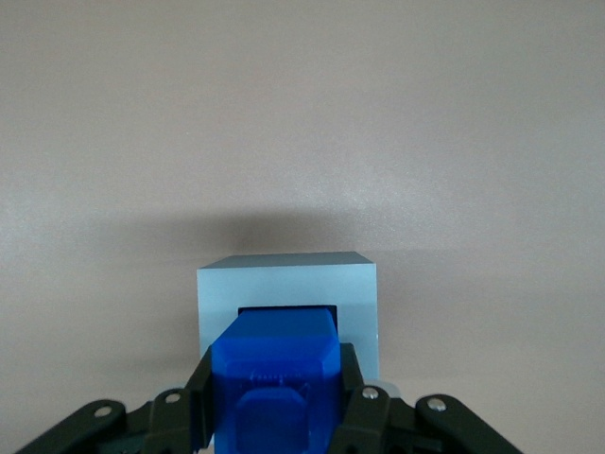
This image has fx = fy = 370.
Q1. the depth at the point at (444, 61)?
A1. around 25.9 cm

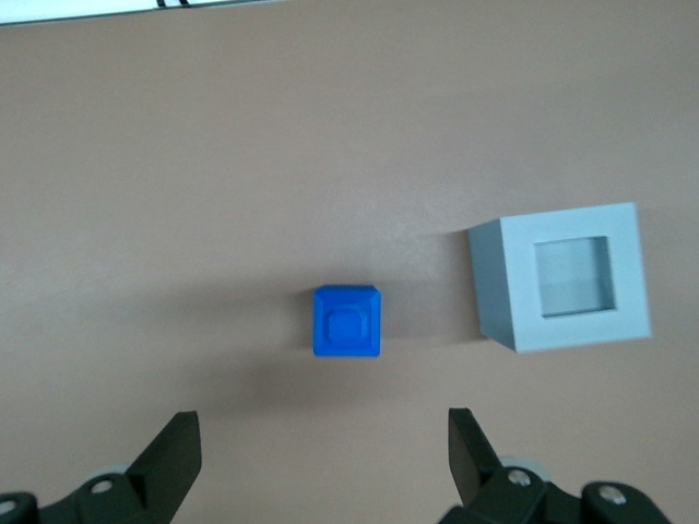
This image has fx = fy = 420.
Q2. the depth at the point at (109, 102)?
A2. around 35.2 cm

